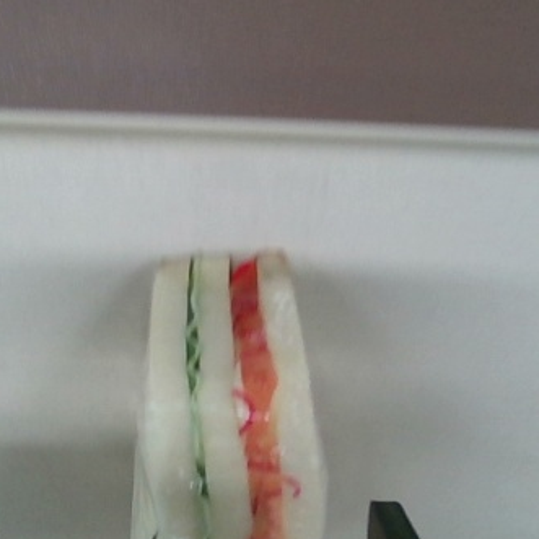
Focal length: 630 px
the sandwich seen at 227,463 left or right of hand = right
